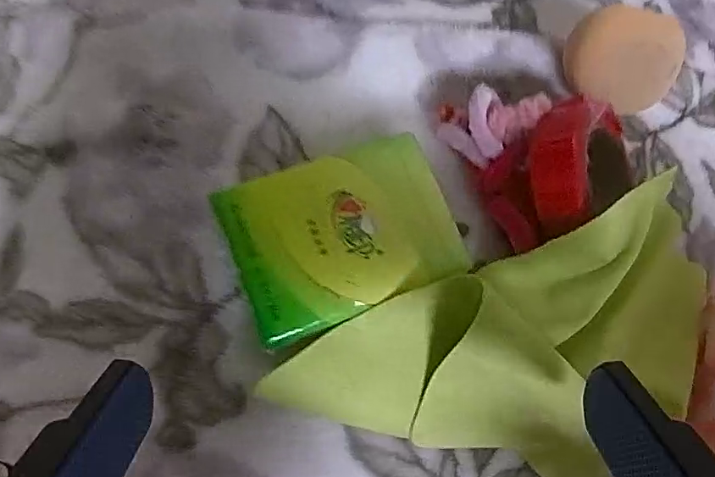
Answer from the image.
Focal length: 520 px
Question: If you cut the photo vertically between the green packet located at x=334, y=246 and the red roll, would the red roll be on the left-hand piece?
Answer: No.

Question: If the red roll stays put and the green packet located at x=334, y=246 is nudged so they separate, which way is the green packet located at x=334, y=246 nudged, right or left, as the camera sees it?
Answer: Left.

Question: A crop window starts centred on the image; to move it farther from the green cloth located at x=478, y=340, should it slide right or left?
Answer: Left.

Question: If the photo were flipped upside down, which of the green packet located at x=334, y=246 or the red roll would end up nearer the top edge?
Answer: The green packet.

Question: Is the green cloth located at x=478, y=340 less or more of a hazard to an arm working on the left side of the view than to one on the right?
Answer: Less.

